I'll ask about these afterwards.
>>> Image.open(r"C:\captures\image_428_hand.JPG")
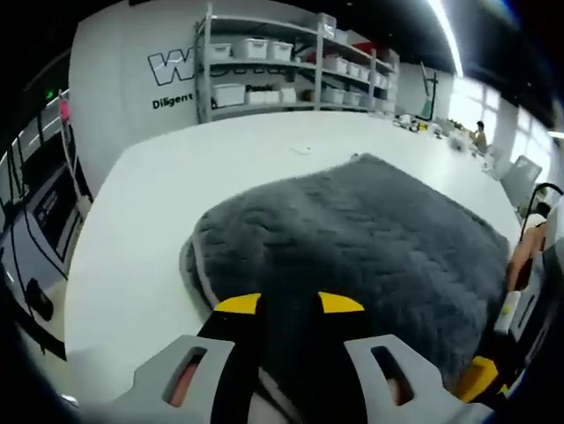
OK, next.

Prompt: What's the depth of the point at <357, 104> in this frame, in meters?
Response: 2.91

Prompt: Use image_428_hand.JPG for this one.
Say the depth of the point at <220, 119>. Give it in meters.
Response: 2.16

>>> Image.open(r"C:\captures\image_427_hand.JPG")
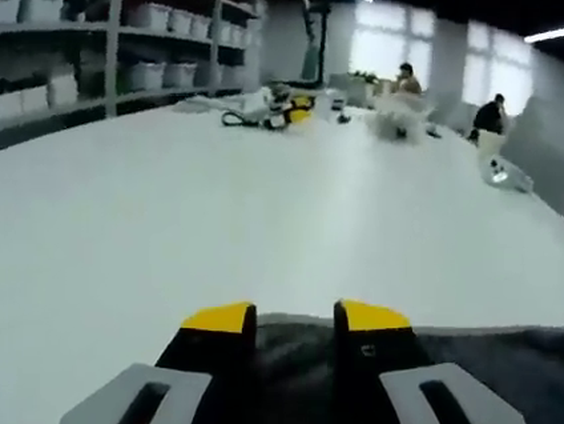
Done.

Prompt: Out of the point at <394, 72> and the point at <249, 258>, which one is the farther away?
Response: point at <394, 72>

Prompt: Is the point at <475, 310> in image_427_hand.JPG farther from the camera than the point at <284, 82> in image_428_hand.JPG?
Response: No

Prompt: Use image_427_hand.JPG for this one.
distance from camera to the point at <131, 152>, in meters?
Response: 0.46

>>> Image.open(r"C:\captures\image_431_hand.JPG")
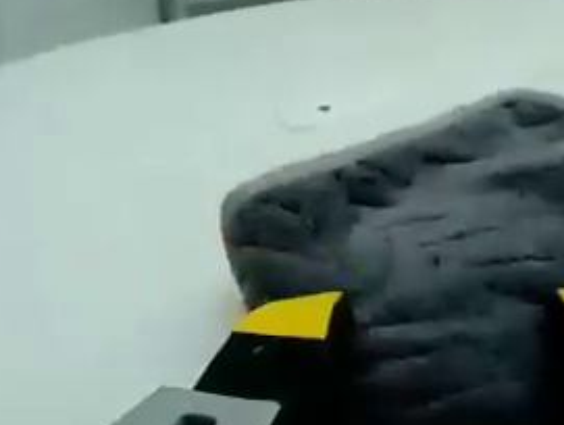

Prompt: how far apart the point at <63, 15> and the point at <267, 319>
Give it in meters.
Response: 2.47

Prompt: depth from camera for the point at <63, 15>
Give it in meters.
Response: 2.02

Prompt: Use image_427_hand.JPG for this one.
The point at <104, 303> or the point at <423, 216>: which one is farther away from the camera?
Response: point at <423, 216>

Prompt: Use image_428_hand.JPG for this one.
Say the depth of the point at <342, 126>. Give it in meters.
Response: 0.67

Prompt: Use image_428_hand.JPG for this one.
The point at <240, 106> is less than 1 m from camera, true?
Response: No

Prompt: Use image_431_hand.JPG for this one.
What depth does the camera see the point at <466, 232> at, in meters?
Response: 0.13

